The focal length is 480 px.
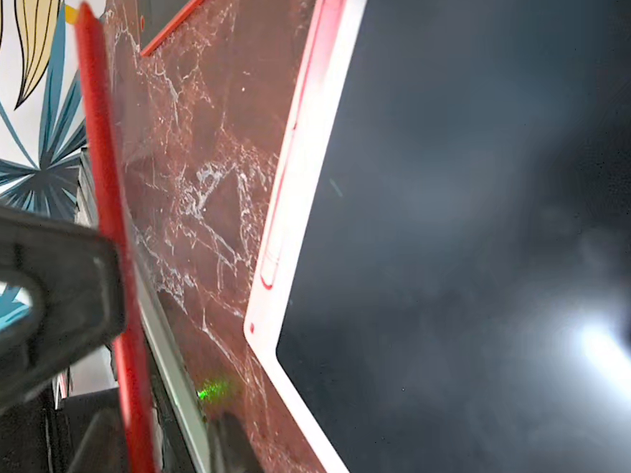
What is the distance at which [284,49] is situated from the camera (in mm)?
193

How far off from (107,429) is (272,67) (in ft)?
0.50

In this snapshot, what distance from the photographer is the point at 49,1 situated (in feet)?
1.33

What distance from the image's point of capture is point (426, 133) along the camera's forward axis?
0.14m

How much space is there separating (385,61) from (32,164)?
48.1cm

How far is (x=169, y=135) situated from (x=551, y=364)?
23.4cm

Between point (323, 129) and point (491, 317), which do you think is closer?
point (491, 317)

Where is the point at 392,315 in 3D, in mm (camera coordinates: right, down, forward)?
(20, 21, 162)

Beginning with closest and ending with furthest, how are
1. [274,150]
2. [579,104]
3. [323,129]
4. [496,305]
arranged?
[579,104] < [496,305] < [323,129] < [274,150]

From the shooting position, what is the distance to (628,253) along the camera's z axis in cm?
11.4

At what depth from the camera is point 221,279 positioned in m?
0.26

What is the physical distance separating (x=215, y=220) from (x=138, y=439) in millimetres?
179

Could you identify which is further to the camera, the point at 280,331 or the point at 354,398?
the point at 280,331

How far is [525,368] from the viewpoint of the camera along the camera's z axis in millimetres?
133

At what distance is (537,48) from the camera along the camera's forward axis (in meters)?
0.12

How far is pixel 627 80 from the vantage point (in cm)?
11.0

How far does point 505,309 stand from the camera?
0.14 meters

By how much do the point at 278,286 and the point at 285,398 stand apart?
42 millimetres

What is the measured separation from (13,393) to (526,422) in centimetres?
11.2

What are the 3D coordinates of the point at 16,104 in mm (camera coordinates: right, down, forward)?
(-312, -128, 440)

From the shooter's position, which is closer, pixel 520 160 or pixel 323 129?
pixel 520 160

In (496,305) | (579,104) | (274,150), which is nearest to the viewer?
(579,104)

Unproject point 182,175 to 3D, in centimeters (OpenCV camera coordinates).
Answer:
(-8.0, -3.4, 28.7)
